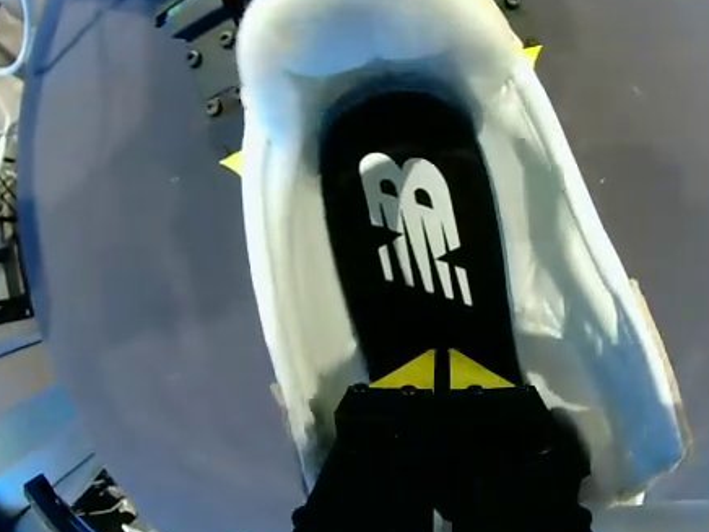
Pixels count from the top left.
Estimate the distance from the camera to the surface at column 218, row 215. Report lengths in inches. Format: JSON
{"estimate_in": 6.8}

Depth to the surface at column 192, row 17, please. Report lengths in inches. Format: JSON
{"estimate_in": 3.4}

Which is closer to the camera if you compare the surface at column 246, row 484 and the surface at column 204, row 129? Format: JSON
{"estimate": "surface at column 204, row 129"}

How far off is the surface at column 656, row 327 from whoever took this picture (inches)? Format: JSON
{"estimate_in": 5.4}

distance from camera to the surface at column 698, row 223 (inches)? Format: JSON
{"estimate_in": 4.8}

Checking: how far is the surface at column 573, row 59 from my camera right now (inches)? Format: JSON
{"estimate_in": 5.0}

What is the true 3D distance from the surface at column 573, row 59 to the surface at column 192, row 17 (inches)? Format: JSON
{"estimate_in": 7.0}

